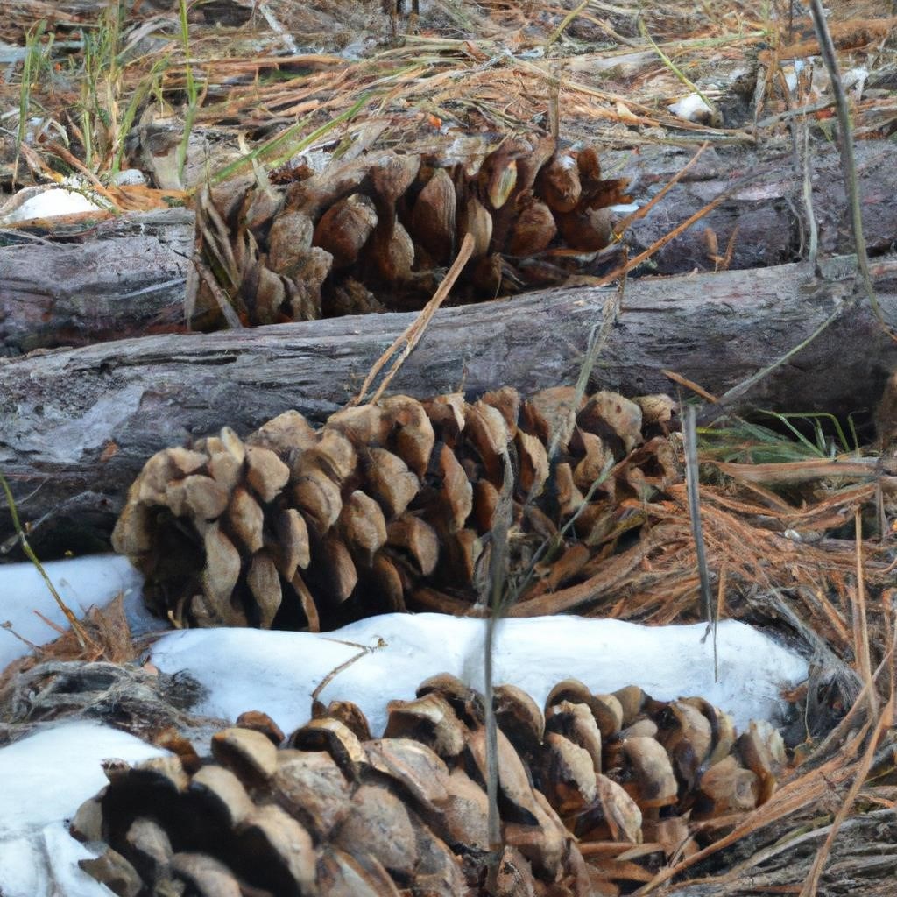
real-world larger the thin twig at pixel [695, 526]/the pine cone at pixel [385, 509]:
the pine cone
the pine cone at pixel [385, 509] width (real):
9 cm
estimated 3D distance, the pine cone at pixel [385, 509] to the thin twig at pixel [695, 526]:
14 cm
